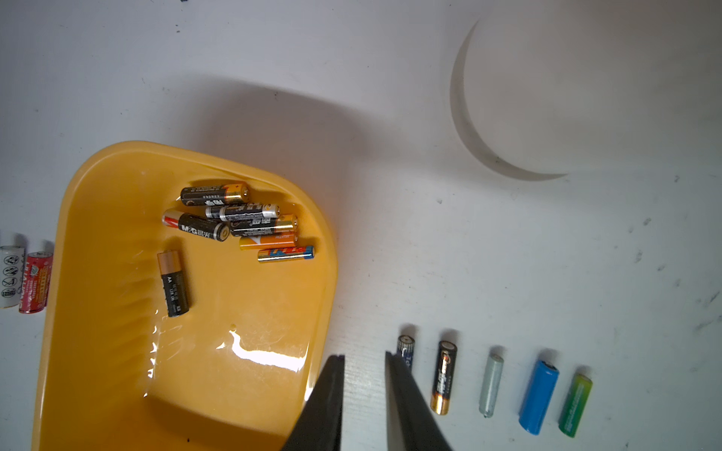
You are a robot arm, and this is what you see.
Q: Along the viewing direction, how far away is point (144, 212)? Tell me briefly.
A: 7.4 inches.
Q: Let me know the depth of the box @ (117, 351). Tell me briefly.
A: Maybe 7.5 inches.
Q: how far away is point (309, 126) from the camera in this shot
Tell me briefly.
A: Maybe 7.8 inches.
